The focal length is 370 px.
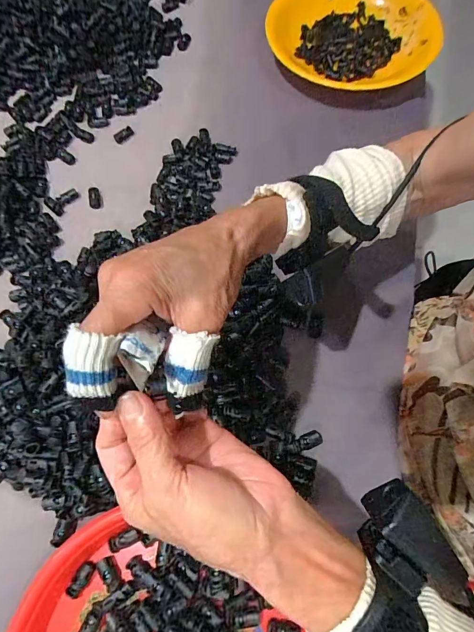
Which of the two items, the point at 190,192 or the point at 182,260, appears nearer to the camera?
the point at 182,260

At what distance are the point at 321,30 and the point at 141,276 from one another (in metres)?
0.603

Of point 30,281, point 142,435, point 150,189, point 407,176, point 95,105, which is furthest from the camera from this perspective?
point 95,105

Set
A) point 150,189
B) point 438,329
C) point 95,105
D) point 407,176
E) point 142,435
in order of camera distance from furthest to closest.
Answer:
point 95,105 > point 150,189 > point 438,329 > point 407,176 > point 142,435

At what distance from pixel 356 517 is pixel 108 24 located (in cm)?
72.1

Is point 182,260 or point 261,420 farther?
point 261,420

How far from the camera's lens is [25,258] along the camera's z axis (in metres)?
0.452

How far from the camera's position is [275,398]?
371 mm

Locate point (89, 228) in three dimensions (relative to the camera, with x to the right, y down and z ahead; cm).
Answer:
(-18.0, -10.7, 46.9)

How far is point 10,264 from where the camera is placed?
451mm

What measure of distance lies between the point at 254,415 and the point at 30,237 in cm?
34.2

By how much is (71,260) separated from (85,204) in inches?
3.38

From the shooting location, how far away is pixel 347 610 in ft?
0.599

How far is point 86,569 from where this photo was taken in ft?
1.087

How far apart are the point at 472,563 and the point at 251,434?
8.61 inches

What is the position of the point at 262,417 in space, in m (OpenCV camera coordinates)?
(0.027, 0.102, 0.363)

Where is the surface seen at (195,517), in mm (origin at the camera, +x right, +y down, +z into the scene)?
(-19, 95, 172)

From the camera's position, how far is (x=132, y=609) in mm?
312

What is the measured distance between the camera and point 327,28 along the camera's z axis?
0.567 m

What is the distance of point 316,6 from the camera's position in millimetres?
566

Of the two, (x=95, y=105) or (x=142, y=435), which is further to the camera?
(x=95, y=105)

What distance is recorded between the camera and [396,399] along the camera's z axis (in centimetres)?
37.0

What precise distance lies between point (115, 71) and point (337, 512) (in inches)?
25.52
